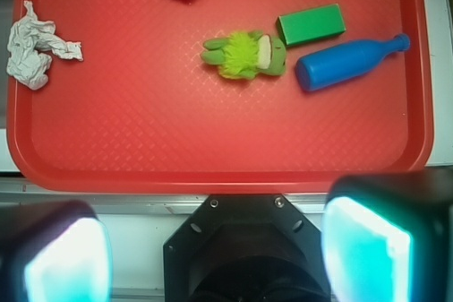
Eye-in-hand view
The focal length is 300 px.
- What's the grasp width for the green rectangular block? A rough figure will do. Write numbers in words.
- Thirty millimetres
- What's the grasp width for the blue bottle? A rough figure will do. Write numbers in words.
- Thirty-four millimetres
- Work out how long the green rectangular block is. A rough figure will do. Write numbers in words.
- Sixty-four millimetres
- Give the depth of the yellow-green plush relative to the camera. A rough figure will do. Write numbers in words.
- Two hundred fifty-four millimetres
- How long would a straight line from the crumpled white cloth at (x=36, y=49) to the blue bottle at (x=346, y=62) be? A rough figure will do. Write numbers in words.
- Two hundred eighty-four millimetres
